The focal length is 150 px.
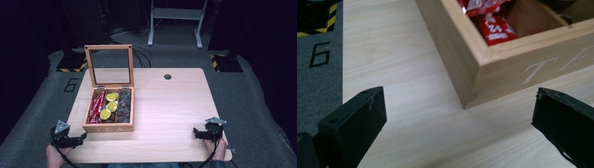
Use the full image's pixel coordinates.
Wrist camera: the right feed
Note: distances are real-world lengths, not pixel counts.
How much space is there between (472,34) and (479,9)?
1.90 inches

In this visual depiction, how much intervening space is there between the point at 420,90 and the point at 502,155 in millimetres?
100

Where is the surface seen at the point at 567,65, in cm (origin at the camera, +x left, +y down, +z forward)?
(-12.2, -1.9, 15.1)

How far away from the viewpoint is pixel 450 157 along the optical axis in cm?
13.0

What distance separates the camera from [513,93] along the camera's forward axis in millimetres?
162

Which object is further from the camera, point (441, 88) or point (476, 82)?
point (441, 88)

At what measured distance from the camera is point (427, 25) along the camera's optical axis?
0.205 meters

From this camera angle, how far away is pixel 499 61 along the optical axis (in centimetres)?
9.4

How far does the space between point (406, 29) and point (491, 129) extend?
0.170 metres

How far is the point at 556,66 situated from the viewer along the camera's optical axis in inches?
5.51

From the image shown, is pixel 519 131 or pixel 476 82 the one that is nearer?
pixel 476 82

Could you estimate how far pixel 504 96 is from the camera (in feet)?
0.525

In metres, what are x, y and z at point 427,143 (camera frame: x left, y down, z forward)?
(0.016, 0.053, 0.136)

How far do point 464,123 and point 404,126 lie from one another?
0.185ft

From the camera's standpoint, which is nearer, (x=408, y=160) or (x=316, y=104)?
(x=408, y=160)

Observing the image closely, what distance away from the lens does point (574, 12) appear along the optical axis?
16.8 centimetres

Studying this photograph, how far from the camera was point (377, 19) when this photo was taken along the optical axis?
224mm
